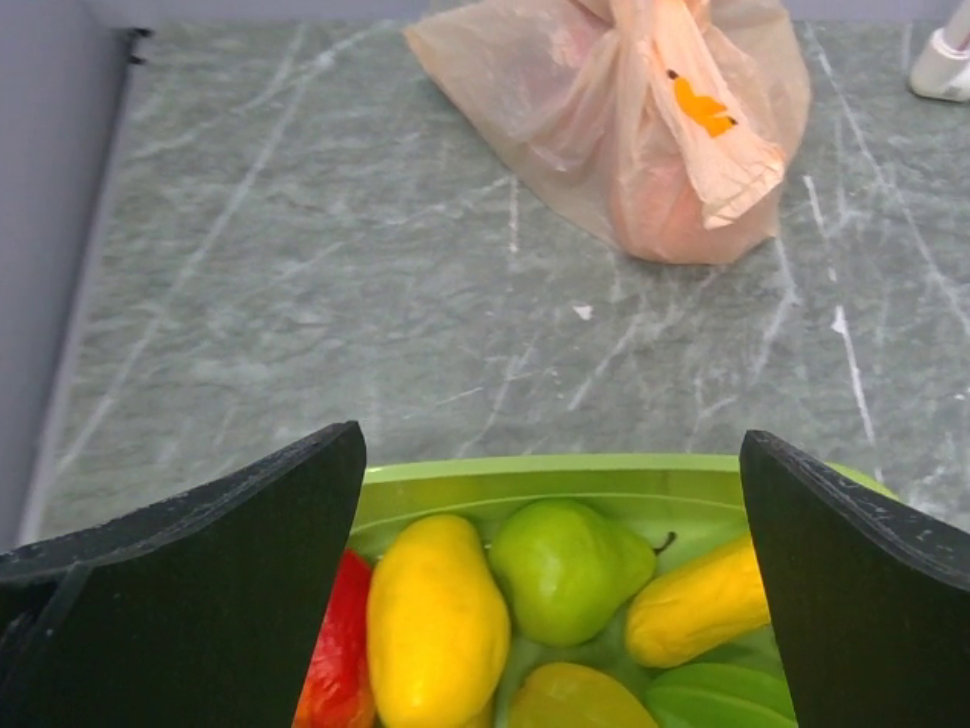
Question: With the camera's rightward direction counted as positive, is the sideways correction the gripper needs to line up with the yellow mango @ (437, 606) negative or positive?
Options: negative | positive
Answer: negative

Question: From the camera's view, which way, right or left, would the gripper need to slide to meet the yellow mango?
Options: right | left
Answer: left

